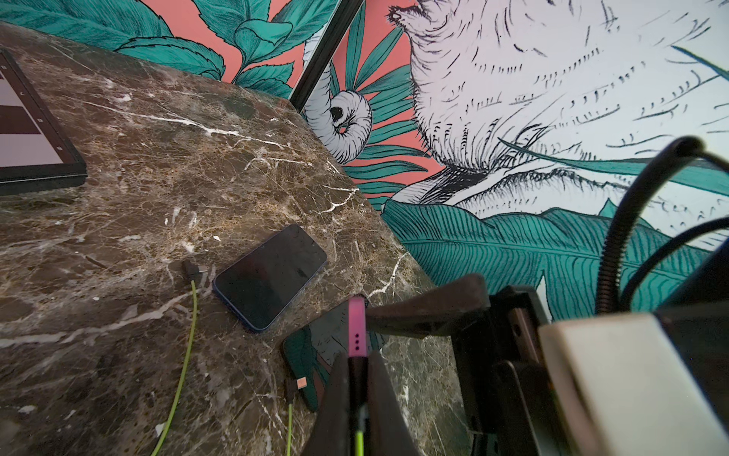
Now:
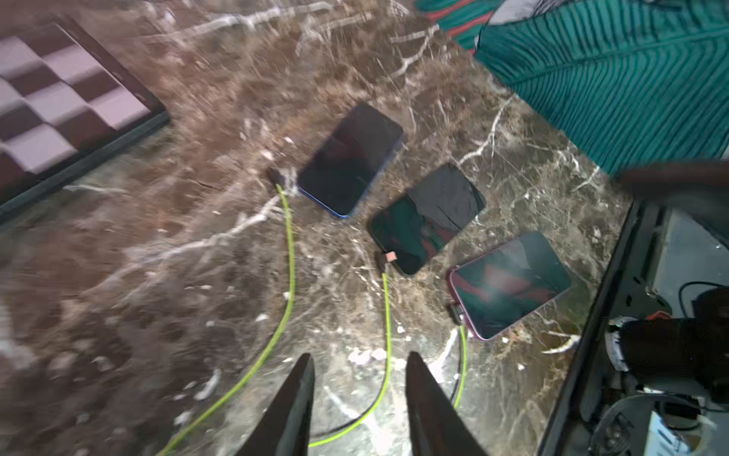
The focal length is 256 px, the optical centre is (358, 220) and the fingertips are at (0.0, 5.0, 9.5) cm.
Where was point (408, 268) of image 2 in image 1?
[313, 402]
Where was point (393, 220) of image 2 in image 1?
[308, 342]
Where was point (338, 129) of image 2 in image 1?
[269, 241]
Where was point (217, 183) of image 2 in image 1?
[114, 264]
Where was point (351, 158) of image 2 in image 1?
[277, 271]
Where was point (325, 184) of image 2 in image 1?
[245, 291]
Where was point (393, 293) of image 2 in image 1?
[296, 433]
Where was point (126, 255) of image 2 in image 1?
out of view
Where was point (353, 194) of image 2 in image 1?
[273, 307]
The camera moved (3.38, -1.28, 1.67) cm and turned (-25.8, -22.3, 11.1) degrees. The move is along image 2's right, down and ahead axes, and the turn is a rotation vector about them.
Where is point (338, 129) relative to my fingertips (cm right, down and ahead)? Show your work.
In image 1: (269, 241)
Lens distortion: small
Corrected for the turn = (269, 241) rotated by (25.8, 22.3, -11.1) degrees = (365, 130)
Disparity in x = 365 − 338 = 27 px
Pixels from centre = 365 − 358 = 7 px
Depth = (focal length × move right − pixels from centre × move ahead) / disparity = (256 × 3.38 − 7 × 1.67) / 27 = (865.28 − 11.69) / 27 = 853.59 / 27 = 31.6 cm
Right of the camera ≈ -2.4 cm
Down from the camera ≈ -10.5 cm
From the fingertips = (right, down, depth) − fingertips = (-2.4, -10.5, 31.6) − (0.0, 5.0, 9.5) = (-2.4, -15.5, 22.1) cm
If I closed now, would that point be between the fingertips? no
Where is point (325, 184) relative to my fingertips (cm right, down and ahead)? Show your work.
In image 1: (245, 291)
Lens distortion: small
Corrected for the turn = (245, 291) rotated by (25.8, 22.3, -11.1) degrees = (357, 181)
Disparity in x = 357 − 325 = 32 px
Pixels from centre = 357 − 358 = -1 px
Depth = (focal length × move right − pixels from centre × move ahead) / disparity = (256 × 3.38 − (-1) × 1.67) / 32 = (865.28 − (-1.67)) / 32 = 866.95 / 32 = 27.1 cm
Right of the camera ≈ -3.5 cm
Down from the camera ≈ -3.6 cm
From the fingertips = (right, down, depth) − fingertips = (-3.5, -3.6, 27.1) − (0.0, 5.0, 9.5) = (-3.5, -8.6, 17.6) cm
If I closed now, would that point be between the fingertips? no
